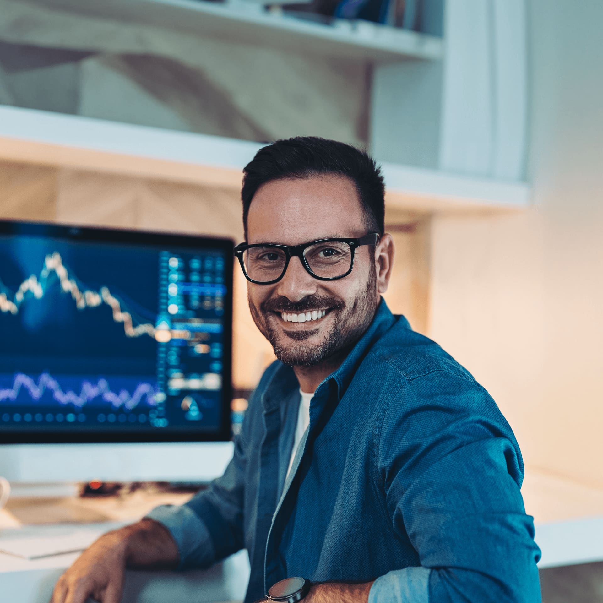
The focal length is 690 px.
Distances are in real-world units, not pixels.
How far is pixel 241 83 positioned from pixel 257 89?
47mm

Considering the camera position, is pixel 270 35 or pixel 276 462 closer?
pixel 276 462

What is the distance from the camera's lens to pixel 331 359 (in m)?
1.00

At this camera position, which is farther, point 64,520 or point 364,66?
point 364,66

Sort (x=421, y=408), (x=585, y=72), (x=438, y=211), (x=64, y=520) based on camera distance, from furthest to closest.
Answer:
(x=438, y=211), (x=585, y=72), (x=64, y=520), (x=421, y=408)

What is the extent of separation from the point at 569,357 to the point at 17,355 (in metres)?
1.12

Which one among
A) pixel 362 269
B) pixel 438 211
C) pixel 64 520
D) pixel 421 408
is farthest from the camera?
pixel 438 211

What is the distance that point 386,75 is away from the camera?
5.97 ft

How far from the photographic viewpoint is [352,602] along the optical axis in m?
0.71

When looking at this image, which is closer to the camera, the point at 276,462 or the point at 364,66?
the point at 276,462

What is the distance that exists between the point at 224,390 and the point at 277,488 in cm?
35

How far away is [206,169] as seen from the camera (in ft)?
4.37

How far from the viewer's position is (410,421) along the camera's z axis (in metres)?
0.75

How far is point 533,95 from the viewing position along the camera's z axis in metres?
1.63

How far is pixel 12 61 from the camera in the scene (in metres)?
1.53

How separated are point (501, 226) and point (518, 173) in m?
0.13

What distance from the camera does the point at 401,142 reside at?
5.78 ft

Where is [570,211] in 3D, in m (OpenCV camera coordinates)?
(0.59, -0.20, 1.51)

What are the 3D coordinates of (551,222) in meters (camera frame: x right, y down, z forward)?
(0.56, -0.18, 1.56)

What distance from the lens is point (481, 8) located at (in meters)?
1.64

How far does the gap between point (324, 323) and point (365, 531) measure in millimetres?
279

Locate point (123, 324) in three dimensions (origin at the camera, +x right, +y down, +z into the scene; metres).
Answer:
(-0.34, 0.04, 1.32)

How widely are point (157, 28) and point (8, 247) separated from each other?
0.71 meters
